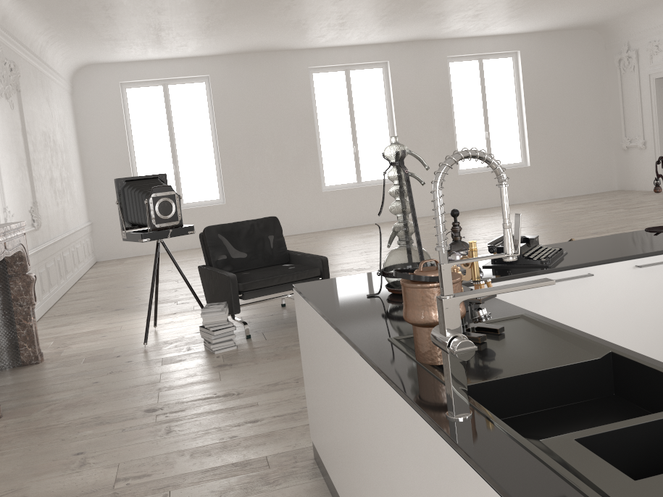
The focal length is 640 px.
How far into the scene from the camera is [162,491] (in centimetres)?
312

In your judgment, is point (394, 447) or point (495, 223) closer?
point (394, 447)

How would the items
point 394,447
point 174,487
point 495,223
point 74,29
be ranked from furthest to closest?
point 495,223
point 74,29
point 174,487
point 394,447

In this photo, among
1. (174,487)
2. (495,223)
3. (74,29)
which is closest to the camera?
(174,487)

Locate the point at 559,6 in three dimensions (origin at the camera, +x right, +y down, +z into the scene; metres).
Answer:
(4.22, -4.48, 11.57)

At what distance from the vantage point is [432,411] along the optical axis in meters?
1.46

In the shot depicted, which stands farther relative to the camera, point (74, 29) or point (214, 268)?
point (74, 29)

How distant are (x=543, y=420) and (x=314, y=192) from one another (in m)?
12.0

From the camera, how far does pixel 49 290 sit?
328 inches

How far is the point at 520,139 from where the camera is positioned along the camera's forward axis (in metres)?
14.6

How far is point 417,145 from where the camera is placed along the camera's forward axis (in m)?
13.9

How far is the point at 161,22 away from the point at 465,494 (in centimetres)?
950

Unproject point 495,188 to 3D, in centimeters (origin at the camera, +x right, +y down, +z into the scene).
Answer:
(371, -137, 1445)

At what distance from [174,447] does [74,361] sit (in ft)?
7.91

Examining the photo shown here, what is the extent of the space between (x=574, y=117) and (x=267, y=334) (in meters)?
11.6

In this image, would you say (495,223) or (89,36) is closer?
(89,36)

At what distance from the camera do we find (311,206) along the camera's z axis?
533 inches

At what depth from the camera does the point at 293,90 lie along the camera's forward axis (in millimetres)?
13176

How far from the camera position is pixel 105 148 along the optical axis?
12.5 metres

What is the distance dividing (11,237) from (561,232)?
7.48 m

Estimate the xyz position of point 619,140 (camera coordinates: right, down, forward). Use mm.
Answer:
(6729, -2533, 14817)

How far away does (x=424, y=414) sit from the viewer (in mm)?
1464

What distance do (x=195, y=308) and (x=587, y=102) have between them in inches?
449
